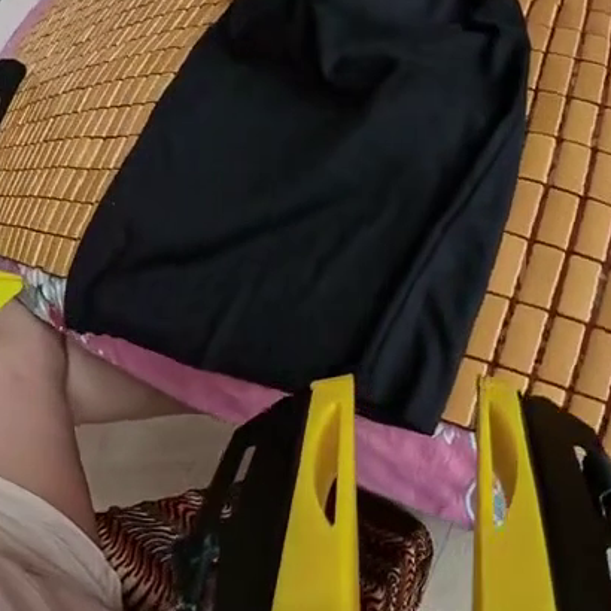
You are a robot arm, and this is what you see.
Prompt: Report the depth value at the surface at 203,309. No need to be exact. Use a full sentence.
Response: Relative to the camera, the surface at 203,309 sits at a depth of 0.27 m.

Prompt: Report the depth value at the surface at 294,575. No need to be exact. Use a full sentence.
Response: Relative to the camera, the surface at 294,575 sits at a depth of 0.06 m.

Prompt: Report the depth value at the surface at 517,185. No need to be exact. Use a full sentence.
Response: Relative to the camera, the surface at 517,185 sits at a depth of 0.21 m.

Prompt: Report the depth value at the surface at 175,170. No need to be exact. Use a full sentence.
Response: Relative to the camera, the surface at 175,170 sits at a depth of 0.32 m.

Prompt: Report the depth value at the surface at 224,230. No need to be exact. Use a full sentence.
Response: Relative to the camera, the surface at 224,230 sits at a depth of 0.28 m.

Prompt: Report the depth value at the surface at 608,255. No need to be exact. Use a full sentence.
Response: Relative to the camera, the surface at 608,255 sits at a depth of 0.18 m.

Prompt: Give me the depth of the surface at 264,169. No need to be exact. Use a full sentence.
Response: The distance from the camera to the surface at 264,169 is 0.28 m.

